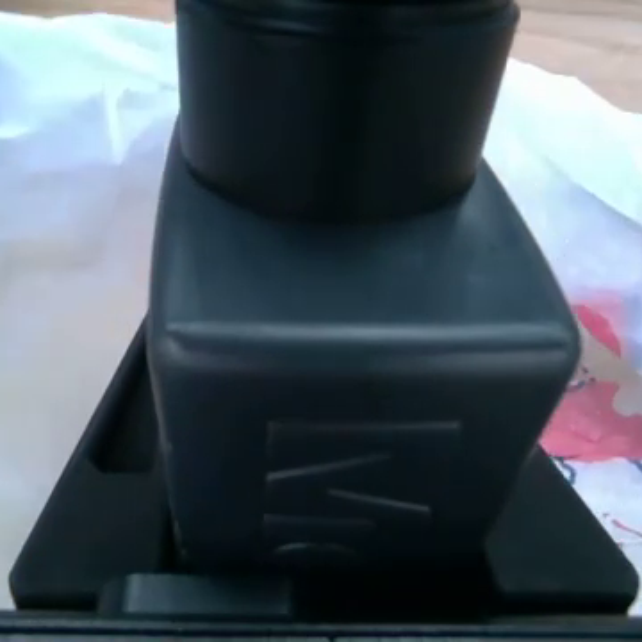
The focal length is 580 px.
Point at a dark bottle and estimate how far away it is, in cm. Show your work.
Position in the image: (362, 336)
Endpoints: (152, 284), (555, 284)
Span in the image = 555 - 152 = 403 px
Actual span ≈ 3.7 cm
Distance from the camera = focal length · actual span / span in the image = 580 · 3.7 / 403 = 5.3 cm
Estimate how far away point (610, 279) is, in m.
0.187
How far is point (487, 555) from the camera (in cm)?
6.9
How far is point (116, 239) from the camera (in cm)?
16.0
